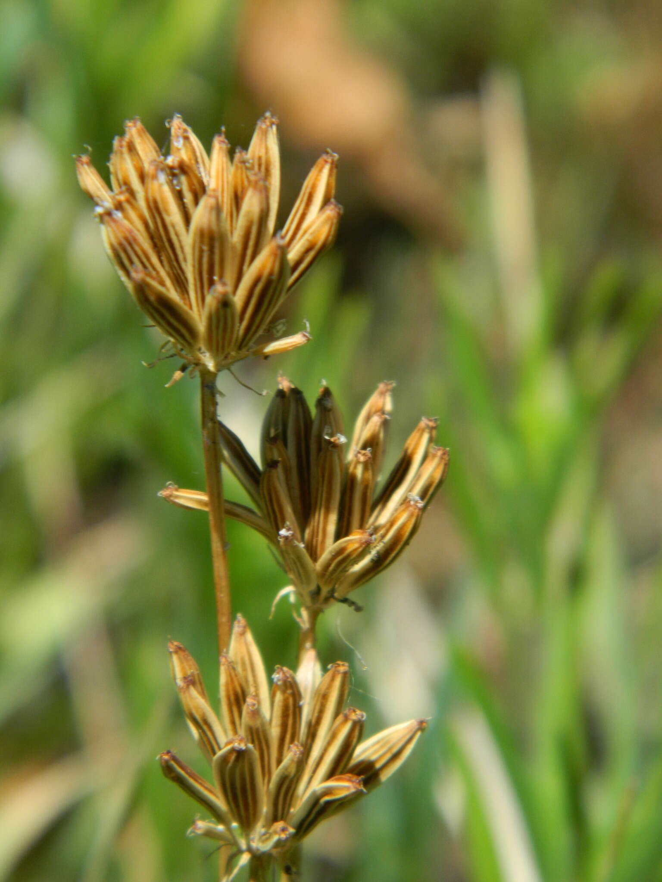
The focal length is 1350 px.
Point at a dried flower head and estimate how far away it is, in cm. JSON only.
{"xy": [330, 490], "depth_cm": 6.2}
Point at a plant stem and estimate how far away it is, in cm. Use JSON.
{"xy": [216, 507], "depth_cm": 5.7}
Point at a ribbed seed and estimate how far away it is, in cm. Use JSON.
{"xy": [299, 455], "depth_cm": 6.3}
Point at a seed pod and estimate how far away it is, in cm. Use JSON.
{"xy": [168, 225], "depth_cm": 5.9}
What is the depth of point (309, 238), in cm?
6.2
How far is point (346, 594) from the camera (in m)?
0.064
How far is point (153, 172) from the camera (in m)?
0.059
